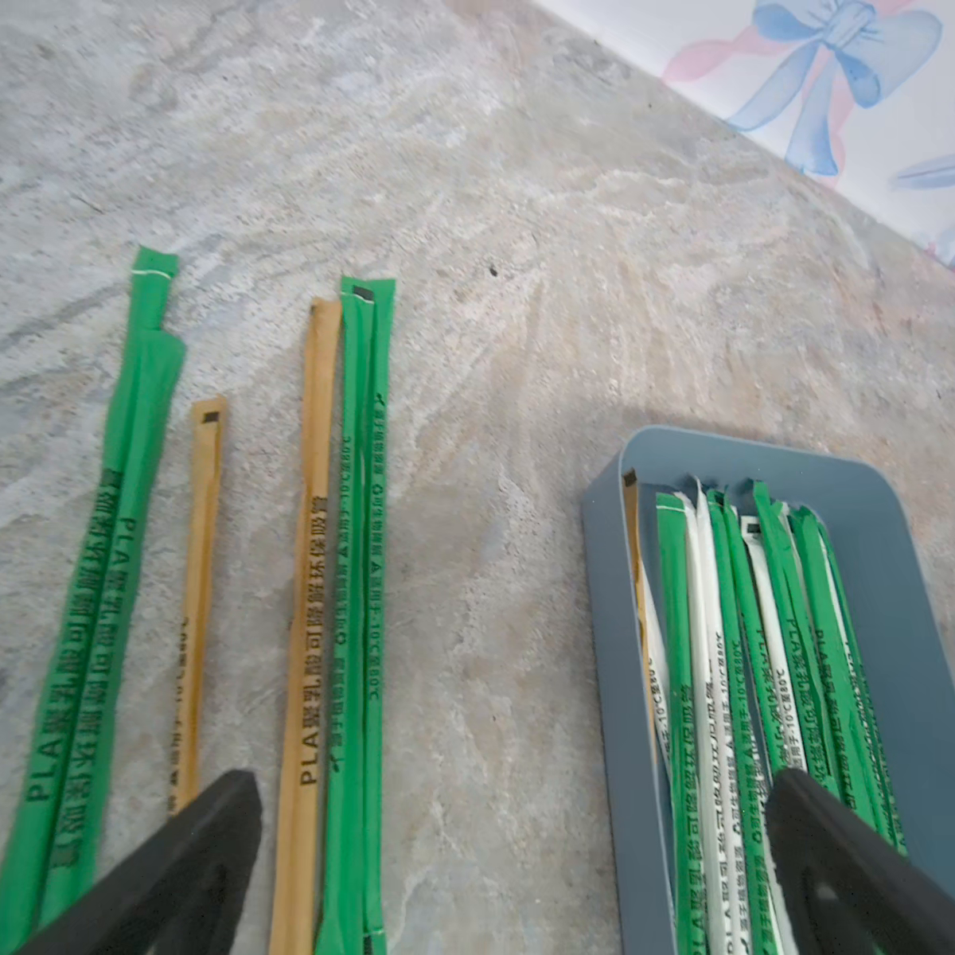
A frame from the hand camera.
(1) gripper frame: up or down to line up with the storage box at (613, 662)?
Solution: down
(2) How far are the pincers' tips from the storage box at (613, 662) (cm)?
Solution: 12.0 cm
